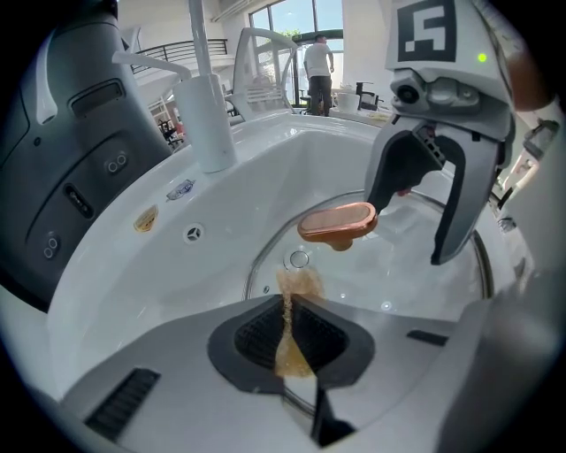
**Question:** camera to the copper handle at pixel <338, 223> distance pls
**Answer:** 10.9 centimetres

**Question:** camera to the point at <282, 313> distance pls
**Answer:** 9.9 centimetres

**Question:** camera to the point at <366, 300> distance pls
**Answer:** 18.4 centimetres

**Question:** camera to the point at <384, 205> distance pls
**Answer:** 13.2 centimetres

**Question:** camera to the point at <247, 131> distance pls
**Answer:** 22.5 centimetres

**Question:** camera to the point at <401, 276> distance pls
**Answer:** 19.4 centimetres

